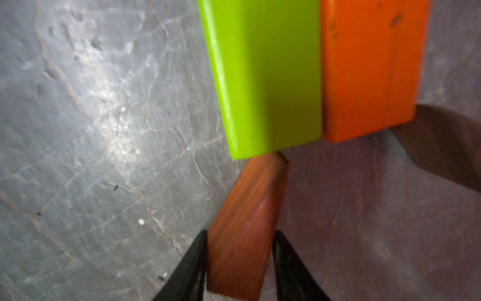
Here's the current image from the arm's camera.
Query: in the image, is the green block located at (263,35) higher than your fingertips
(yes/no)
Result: yes
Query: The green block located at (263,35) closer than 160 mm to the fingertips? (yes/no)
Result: yes
